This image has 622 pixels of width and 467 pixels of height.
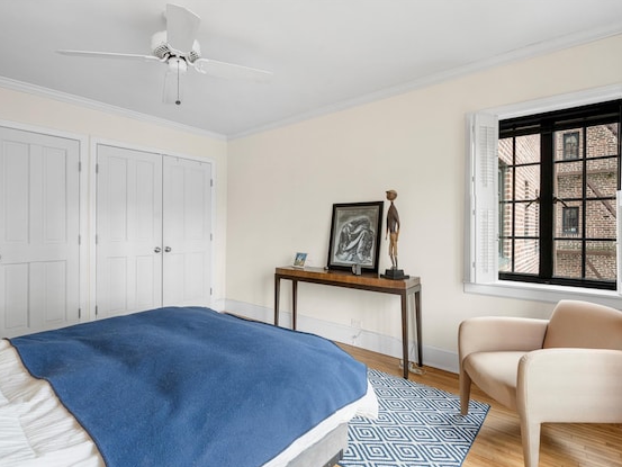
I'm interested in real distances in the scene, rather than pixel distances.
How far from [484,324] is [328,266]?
1653 mm

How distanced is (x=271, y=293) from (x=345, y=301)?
1.10 meters

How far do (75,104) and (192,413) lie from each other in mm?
3633

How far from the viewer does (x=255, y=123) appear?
4.21m

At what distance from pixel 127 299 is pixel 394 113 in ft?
11.5

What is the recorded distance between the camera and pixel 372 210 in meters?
3.35

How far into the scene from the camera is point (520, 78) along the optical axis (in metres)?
2.63

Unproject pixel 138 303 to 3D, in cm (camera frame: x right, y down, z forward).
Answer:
(-203, 82, 395)

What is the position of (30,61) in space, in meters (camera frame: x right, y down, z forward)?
(-2.24, -1.37, 2.66)

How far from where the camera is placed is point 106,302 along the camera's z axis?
12.1 ft

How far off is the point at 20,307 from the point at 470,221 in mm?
4080

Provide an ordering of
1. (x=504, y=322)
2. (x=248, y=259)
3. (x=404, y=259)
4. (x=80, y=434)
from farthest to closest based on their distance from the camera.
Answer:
(x=248, y=259), (x=404, y=259), (x=504, y=322), (x=80, y=434)

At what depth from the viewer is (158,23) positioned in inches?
86.3

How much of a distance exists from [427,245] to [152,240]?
3120 mm

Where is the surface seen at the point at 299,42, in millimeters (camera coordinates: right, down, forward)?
(-83, -1358, 2427)

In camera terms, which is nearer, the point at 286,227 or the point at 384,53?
the point at 384,53

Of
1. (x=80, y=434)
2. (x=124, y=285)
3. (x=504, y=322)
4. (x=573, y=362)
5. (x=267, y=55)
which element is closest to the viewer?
(x=80, y=434)

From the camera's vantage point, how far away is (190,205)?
444cm

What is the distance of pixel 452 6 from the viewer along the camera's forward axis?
2.08m

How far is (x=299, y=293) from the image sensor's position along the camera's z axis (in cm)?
396

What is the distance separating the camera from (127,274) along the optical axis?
385cm

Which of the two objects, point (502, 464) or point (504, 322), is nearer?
point (502, 464)

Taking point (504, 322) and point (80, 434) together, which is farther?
point (504, 322)
